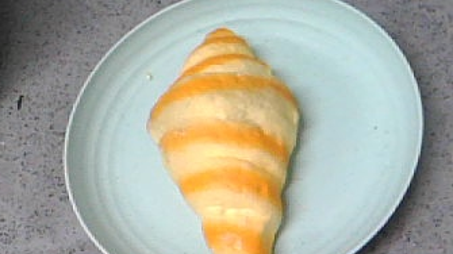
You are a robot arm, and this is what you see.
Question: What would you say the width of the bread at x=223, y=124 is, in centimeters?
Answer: 7.3 cm

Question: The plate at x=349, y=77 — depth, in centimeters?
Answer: 38.9 cm

